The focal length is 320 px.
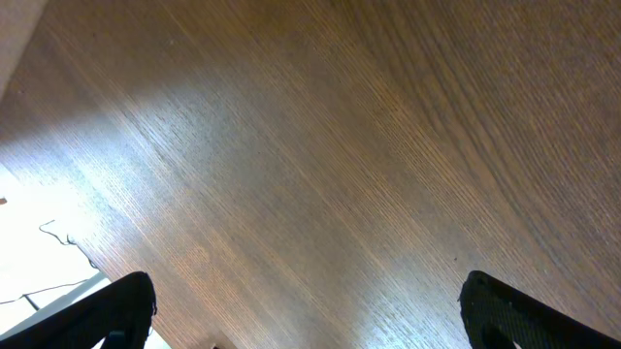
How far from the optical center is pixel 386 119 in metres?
0.23

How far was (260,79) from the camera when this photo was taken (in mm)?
243

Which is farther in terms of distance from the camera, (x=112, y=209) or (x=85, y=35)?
(x=112, y=209)

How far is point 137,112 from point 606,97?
350mm

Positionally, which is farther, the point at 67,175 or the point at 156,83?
the point at 67,175

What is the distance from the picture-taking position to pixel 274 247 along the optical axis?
28.6 cm

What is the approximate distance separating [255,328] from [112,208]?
0.638 ft

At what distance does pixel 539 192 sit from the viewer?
214 millimetres

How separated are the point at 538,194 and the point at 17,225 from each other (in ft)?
1.77

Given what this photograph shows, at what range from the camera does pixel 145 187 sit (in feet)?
1.00

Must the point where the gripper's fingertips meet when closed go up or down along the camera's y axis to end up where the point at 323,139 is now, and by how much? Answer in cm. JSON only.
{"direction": "up", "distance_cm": 6.2}

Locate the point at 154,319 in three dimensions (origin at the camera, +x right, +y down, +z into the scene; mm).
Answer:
(-182, 167, 361)

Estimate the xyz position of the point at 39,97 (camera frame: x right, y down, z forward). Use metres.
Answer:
(-0.271, -0.078, 0.310)

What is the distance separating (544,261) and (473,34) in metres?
0.17

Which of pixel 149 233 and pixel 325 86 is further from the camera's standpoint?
pixel 149 233

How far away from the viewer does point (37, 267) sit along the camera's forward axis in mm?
393

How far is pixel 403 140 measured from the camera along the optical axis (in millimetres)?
228

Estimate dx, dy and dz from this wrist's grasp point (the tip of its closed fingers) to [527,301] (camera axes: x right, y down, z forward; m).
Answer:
(0.051, -0.005, -0.023)

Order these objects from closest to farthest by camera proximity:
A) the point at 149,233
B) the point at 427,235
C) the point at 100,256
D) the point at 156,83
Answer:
1. the point at 427,235
2. the point at 156,83
3. the point at 149,233
4. the point at 100,256

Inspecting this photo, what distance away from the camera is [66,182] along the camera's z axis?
33.4cm

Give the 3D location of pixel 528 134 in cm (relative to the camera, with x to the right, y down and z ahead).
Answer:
(14.2, -2.7, 20.6)

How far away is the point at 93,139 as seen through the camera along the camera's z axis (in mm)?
306

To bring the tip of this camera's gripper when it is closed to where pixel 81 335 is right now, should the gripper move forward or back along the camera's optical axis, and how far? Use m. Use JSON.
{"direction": "back", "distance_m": 0.029}

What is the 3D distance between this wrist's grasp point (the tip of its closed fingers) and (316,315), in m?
0.22

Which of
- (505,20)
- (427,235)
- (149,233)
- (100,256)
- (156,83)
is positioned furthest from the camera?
(100,256)

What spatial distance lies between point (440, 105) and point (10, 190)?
0.47 meters
